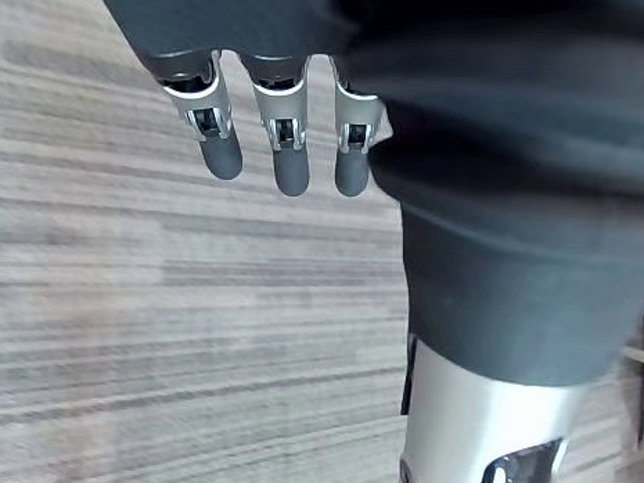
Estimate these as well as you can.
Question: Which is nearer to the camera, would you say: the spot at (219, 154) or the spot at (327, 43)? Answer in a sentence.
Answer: The spot at (327, 43) sits closer.

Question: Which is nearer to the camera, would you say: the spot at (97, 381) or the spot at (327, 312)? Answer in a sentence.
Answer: The spot at (97, 381) sits closer.

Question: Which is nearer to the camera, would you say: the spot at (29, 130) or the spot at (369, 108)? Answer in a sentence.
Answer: The spot at (369, 108) sits closer.

